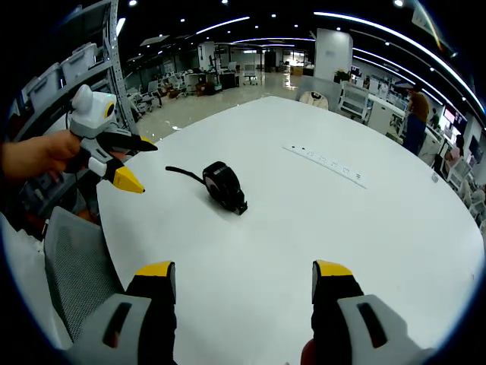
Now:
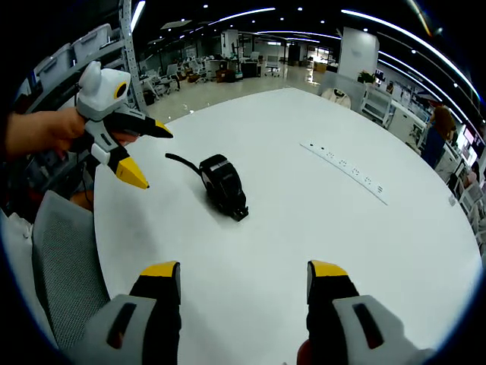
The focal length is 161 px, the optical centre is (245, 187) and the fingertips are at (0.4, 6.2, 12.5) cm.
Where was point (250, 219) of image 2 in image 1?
[250, 214]
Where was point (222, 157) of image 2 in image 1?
[221, 163]
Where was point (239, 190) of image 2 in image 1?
[238, 188]
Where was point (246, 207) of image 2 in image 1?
[245, 202]
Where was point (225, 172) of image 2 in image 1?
[226, 174]
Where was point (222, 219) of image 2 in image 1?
[225, 215]
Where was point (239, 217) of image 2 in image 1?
[240, 211]
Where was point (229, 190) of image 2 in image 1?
[231, 189]
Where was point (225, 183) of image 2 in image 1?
[227, 183]
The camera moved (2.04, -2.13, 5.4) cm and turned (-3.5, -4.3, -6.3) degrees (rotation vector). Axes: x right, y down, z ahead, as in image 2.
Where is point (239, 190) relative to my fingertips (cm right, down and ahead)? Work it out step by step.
Same point in image 1: (238, 188)
Lens distortion: small
Corrected for the turn = (238, 188) rotated by (3.5, 4.3, 6.3) degrees = (251, 178)
Parallax in x = 251 - 239 = 12 px
Pixels from centre = 251 - 245 = 6 px
Depth = (focal length · move right - pixels from centre · move ahead) / parallax = (161 · 2.04 - 6 · 5.4) / 12 = (328.44 - 32.4) / 12 = 296.04 / 12 = 24.7 cm
Right of the camera = (x - centre x) · depth / focal length = (239 - 245) · 24.7 / 161 = -0.9 cm
Down from the camera = (y - centre y) · depth / focal length = (190 - 187) · 24.7 / 161 = 0.5 cm
Offset = (right, down, depth) - fingertips = (-0.9, 0.5, 24.7) - (0.4, 6.2, 12.5) = (-1.3, -5.7, 12.2) cm
Between the fingers? no
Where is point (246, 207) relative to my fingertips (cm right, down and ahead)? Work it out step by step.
Same point in image 1: (245, 202)
Lens distortion: too large to triangulate
Depth by eye ≈ 26.8 cm
Right of the camera = (x - centre x) · depth / focal length = (246 - 245) · 26.8 / 161 = 0.2 cm
Down from the camera = (y - centre y) · depth / focal length = (207 - 187) · 26.8 / 161 = 3.3 cm
Offset = (right, down, depth) - fingertips = (0.2, 3.3, 26.8) - (0.4, 6.2, 12.5) = (-0.2, -2.9, 14.3) cm
Between the fingers? no
